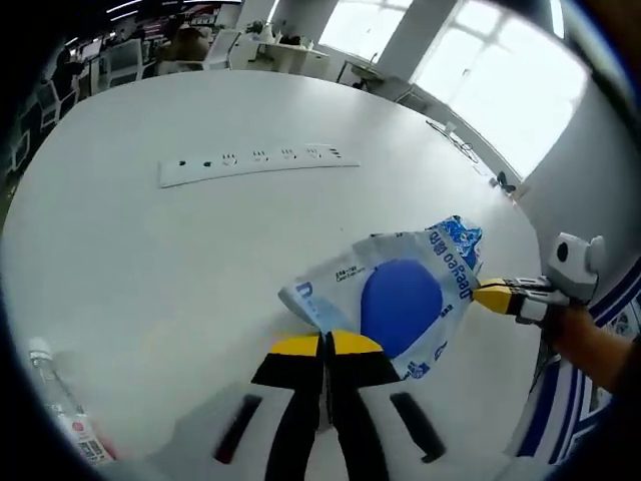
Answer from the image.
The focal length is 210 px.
From the viewpoint of this photo, the worktop located at (150, 241) is 14.0 cm away.
Of the power strip located at (258, 163) and the blue disc located at (394, 301), the camera is closer to the blue disc.
Of the pair the point at (439, 72) and the point at (453, 223), the one farther out is the point at (439, 72).
Of the point at (447, 382) and the point at (228, 99), the one sitting further away is the point at (228, 99).
From where the picture was taken, the point at (294, 123) is about 34.6 cm away.
Relative to the camera, the point at (366, 302) sits at a depth of 13.8 cm.
From the viewpoint of this photo, the point at (309, 195) is 24.3 cm away.
